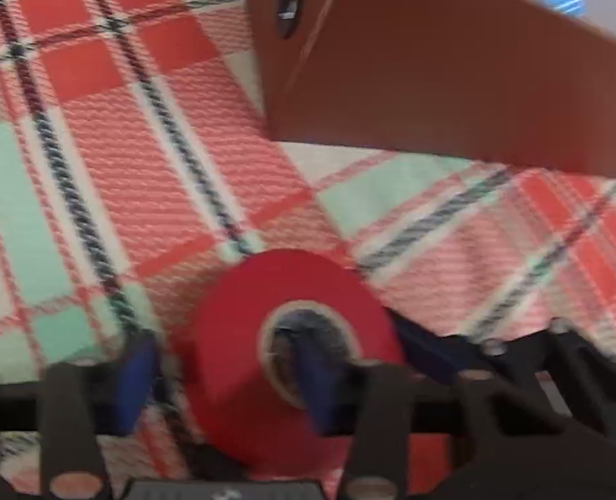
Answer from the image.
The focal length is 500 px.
<question>Please tell me the depth of the surface at (303,204) as seen from the camera. I need it in inches.</question>
<answer>About 7.9 in from the camera.</answer>
<question>Please tell me the depth of the surface at (454,424) as seen from the camera. I need it in inches.</question>
<answer>About 3.6 in from the camera.</answer>
<question>Please tell me the depth of the surface at (214,361) as seen from the camera. I need it in inches.</question>
<answer>About 5.4 in from the camera.</answer>
<question>Please tell me the depth of the surface at (7,474) as seen from the camera. I need it in inches.</question>
<answer>About 4.6 in from the camera.</answer>
<question>Please tell me the depth of the surface at (339,373) as seen from the camera. I need it in inches.</question>
<answer>About 4.2 in from the camera.</answer>
